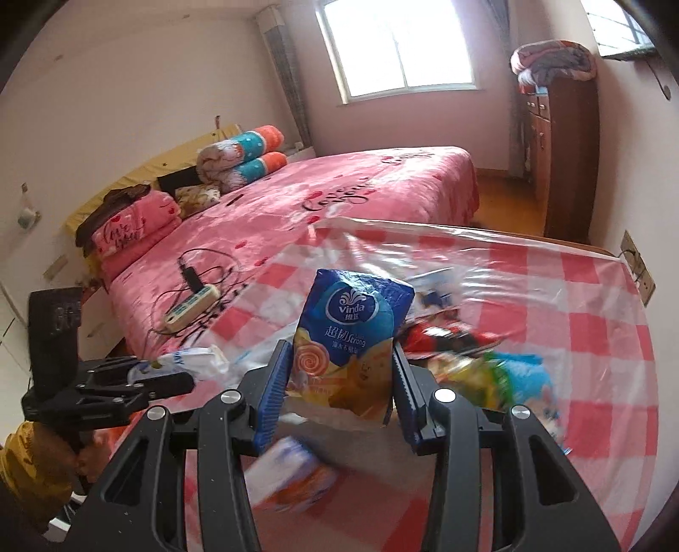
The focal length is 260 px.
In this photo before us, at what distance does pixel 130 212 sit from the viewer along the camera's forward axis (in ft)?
4.01

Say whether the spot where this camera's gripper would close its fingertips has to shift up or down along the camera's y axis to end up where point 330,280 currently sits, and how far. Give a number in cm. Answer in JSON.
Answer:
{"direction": "up", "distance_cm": 3.7}

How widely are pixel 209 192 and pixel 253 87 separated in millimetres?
1667

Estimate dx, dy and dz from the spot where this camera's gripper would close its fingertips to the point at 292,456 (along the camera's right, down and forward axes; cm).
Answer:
(-3.1, 6.9, 0.0)

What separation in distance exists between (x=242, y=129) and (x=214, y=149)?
0.92 m

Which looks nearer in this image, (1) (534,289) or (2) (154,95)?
(1) (534,289)

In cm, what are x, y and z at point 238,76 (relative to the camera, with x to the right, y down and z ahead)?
(-113.1, -223.5, 203.9)

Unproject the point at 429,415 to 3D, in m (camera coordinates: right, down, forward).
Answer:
(0.027, 0.042, 0.071)

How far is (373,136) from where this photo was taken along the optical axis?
96.91 inches

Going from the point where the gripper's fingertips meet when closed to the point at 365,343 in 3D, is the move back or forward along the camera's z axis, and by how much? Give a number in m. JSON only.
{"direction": "back", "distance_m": 0.022}

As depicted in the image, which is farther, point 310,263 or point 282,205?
point 282,205

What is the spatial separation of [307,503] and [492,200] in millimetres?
2066

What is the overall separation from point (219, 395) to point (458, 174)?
4.259ft

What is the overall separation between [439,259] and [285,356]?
0.30m

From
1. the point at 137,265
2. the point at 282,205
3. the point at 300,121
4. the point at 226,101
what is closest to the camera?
the point at 282,205

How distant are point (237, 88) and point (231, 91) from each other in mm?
84

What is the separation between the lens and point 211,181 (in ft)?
5.93

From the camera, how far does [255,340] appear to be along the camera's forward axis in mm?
321

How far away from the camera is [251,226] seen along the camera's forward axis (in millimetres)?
984

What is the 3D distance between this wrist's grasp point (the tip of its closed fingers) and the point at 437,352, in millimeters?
75

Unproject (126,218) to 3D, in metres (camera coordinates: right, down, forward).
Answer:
(-1.353, -0.397, 1.193)

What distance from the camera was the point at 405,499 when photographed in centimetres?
14.3

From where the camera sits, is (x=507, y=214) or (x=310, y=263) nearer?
(x=310, y=263)

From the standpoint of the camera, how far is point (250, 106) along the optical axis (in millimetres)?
2290

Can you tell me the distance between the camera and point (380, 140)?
2454mm

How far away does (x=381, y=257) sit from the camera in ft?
1.27

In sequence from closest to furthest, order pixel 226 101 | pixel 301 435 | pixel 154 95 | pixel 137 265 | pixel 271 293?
pixel 301 435
pixel 271 293
pixel 137 265
pixel 154 95
pixel 226 101
